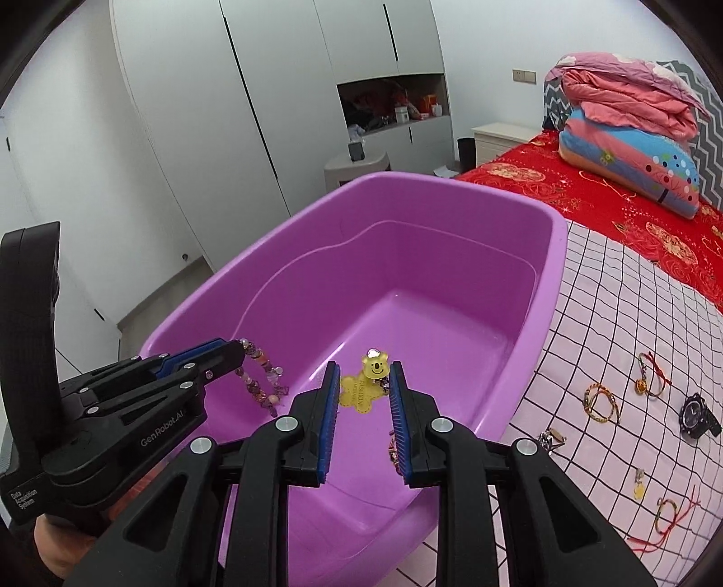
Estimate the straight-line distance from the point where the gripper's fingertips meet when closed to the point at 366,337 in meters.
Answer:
0.257

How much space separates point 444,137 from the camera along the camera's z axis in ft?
6.187

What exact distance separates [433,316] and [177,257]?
1.939m

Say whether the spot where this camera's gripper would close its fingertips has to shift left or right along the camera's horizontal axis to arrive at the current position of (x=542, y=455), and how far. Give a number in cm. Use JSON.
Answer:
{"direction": "right", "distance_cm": 5.0}

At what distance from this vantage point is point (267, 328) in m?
0.291

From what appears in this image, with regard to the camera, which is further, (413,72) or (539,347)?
(413,72)

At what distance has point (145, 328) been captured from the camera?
1439 mm

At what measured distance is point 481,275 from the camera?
31.1cm

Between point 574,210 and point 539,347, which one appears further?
point 574,210

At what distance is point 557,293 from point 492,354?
0.644 feet

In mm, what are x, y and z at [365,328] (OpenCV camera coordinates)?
(3, 30, 397)

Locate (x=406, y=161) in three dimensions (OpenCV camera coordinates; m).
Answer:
(0.317, -1.058, 1.794)

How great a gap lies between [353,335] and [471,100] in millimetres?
2172

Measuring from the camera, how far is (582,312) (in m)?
0.326

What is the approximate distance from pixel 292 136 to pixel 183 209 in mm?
669

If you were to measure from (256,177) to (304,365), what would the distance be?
1241mm

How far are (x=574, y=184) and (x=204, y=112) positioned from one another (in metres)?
1.507

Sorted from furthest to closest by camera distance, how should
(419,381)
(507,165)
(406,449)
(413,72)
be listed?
(413,72)
(507,165)
(419,381)
(406,449)

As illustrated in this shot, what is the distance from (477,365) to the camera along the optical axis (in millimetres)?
320

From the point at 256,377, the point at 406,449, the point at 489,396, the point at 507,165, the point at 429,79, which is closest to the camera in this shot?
the point at 406,449

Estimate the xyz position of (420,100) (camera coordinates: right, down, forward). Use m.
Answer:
(0.470, -1.699, 1.774)

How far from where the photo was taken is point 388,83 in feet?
5.684

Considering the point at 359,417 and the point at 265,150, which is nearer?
the point at 359,417

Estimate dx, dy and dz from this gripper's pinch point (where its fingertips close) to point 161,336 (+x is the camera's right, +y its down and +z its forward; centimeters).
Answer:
(-18.0, -1.1, 6.8)

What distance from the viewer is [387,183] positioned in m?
0.320

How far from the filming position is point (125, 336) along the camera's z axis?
1.447 m

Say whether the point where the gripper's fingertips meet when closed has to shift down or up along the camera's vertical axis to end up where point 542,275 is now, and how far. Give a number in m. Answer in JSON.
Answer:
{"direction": "up", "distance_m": 0.058}
